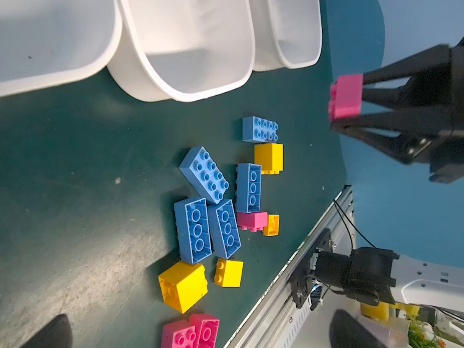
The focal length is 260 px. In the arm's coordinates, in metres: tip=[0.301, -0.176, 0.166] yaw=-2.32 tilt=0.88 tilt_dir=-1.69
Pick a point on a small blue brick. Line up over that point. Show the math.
Small blue brick: at (221, 214)
Spot straight below the gripper: (60, 243)
Gap right in the picture ~ 0.174 m
Gap up in the picture ~ 0.004 m
Picture right, in the arm's axes = (cos(yaw), sin(yaw)) = (cos(-2.32), sin(-2.32)) = (-0.681, -0.732)
Picture up, in the arm's axes = (-sin(yaw), cos(yaw)) = (0.732, -0.681)
Move = gap right * picture right + gap up * picture up = 0.174 * (-0.681, -0.732) + 0.004 * (0.732, -0.681) = (-0.116, -0.130) m
Target = tip + move = (0.301, -0.176) + (-0.116, -0.130) = (0.185, -0.306) m
Distance to move = sqrt((-0.116)**2 + (-0.130)**2) = 0.174 m
Lined up to begin with (within 0.02 m)? 0.174 >= 0.02, so no
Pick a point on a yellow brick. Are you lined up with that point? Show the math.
Yellow brick: at (183, 281)
Spot straight below the gripper: (60, 243)
Gap right in the picture ~ 0.105 m
Gap up in the picture ~ -0.050 m
Picture right, in the arm's axes = (cos(yaw), sin(yaw)) = (cos(-2.32), sin(-2.32)) = (-0.681, -0.732)
Picture up, in the arm's axes = (-sin(yaw), cos(yaw)) = (0.732, -0.681)
Move = gap right * picture right + gap up * picture up = 0.105 * (-0.681, -0.732) + (-0.050) * (0.732, -0.681) = (-0.108, -0.043) m
Target = tip + move = (0.301, -0.176) + (-0.108, -0.043) = (0.193, -0.219) m
Distance to move = sqrt((-0.108)**2 + (-0.043)**2) = 0.116 m
Lined up (within 0.02 m)? 0.116 >= 0.02, so no
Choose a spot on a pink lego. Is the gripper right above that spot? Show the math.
Pink lego: at (346, 92)
Spot straight below the gripper: (60, 243)
Gap right in the picture ~ 0.187 m
Gap up in the picture ~ 0.118 m
Picture right, in the arm's axes = (cos(yaw), sin(yaw)) = (cos(-2.32), sin(-2.32)) = (-0.681, -0.732)
Picture up, in the arm's axes = (-sin(yaw), cos(yaw)) = (0.732, -0.681)
Move = gap right * picture right + gap up * picture up = 0.187 * (-0.681, -0.732) + 0.118 * (0.732, -0.681) = (-0.041, -0.217) m
Target = tip + move = (0.301, -0.176) + (-0.041, -0.217) = (0.260, -0.393) m
Distance to move = sqrt((-0.041)**2 + (-0.217)**2) = 0.221 m
Lined up (within 0.02 m)? 0.221 >= 0.02, so no
